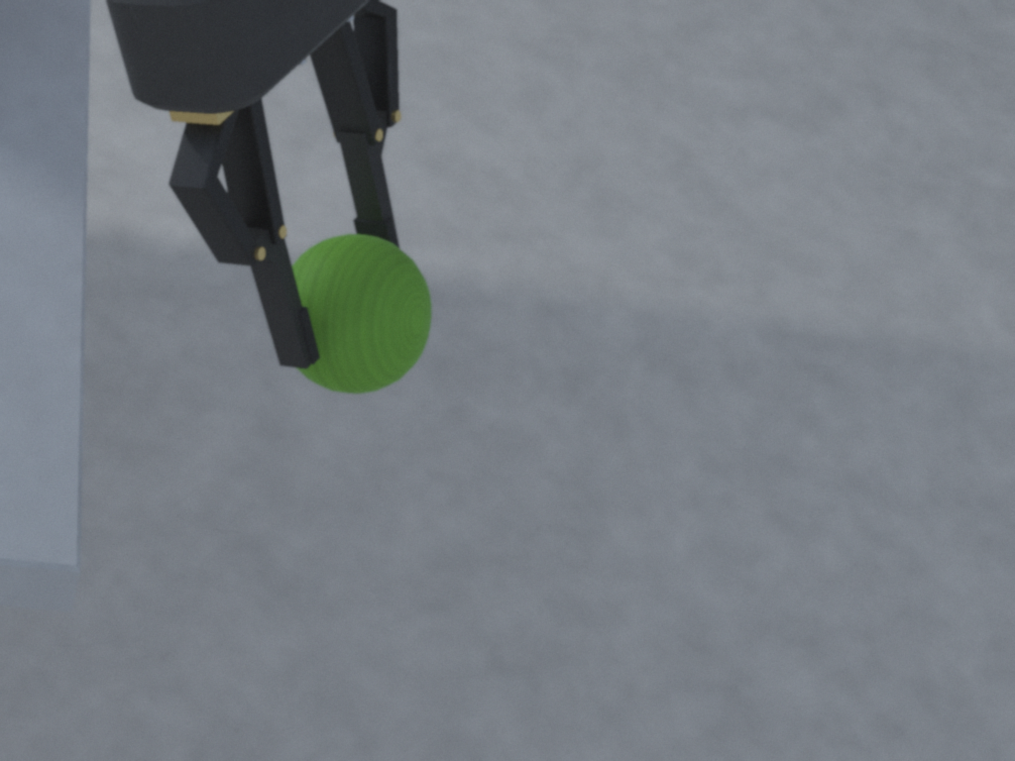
Looking at this photo, what's the depth of the point at (968, 175)? No need to be exact. Answer: 2.6 m.
is the point at (195, 108) closer than 1.1 m to the camera Answer: Yes.
When you look at this photo, can you tell me which of the two, the point at (263, 61) or the point at (222, 271), is positioned farther away from the camera that took it? Answer: The point at (222, 271).
Can you tell how far the point at (128, 55) is from the camera? No need to be exact. Answer: 0.7 m.
